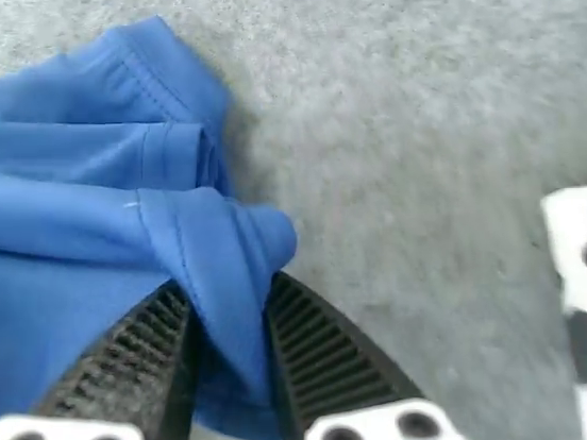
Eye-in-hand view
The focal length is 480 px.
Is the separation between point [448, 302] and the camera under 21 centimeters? Yes
